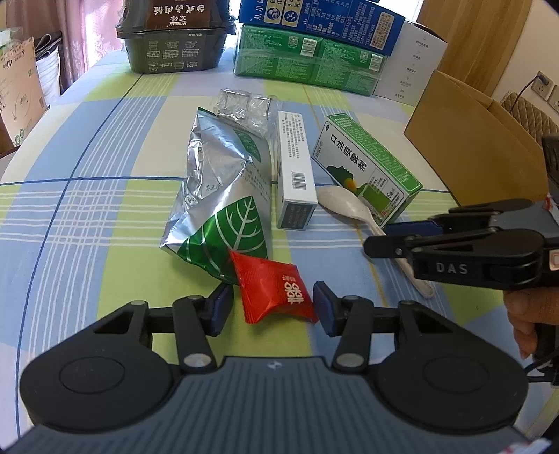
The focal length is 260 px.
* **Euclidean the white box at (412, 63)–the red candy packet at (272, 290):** 53 cm
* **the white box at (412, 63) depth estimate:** 40 cm
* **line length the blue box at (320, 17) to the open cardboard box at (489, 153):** 32 cm
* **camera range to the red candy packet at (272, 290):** 14 cm
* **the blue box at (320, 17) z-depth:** 31 cm
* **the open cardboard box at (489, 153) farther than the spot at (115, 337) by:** 18 cm
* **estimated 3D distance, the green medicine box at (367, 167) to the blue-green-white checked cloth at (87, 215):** 25 cm
